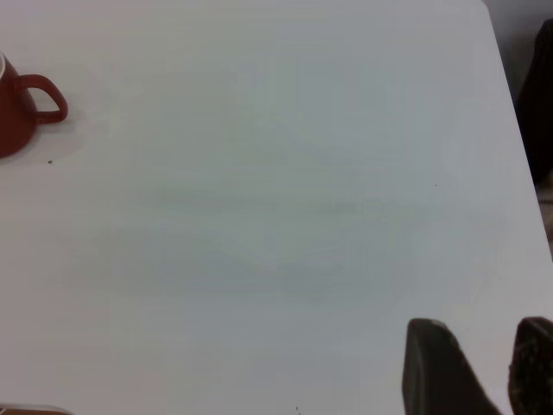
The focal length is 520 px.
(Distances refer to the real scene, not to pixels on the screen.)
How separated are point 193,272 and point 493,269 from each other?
286 millimetres

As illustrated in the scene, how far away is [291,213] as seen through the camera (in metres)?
0.527

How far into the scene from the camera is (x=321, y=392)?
1.451 ft

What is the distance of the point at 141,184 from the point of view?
535 mm

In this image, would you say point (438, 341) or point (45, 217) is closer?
point (438, 341)

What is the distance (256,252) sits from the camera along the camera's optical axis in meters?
0.503

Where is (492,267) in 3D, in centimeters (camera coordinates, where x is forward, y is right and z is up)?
(50.8, 21.2, -5.3)

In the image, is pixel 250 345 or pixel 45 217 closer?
pixel 250 345

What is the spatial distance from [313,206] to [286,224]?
0.035 m

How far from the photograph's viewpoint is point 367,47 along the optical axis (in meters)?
0.650

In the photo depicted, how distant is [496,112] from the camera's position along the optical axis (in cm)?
60.6

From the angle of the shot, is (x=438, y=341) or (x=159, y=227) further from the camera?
(x=159, y=227)

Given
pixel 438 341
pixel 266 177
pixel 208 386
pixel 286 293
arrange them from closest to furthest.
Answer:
1. pixel 438 341
2. pixel 208 386
3. pixel 286 293
4. pixel 266 177

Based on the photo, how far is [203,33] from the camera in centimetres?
64.8

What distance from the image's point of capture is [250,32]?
653mm

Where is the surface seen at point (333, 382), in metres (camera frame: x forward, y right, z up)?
(0.447, 0.052, -0.144)

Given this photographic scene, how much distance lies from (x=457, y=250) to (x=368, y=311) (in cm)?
11.3

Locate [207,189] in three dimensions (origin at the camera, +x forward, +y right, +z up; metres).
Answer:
(0.536, -0.065, 0.023)

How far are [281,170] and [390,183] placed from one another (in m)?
0.116

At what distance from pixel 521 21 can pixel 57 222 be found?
0.709m

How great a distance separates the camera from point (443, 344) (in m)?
0.109

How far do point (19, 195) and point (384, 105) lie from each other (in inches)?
15.78

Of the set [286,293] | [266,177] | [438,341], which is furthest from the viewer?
[266,177]
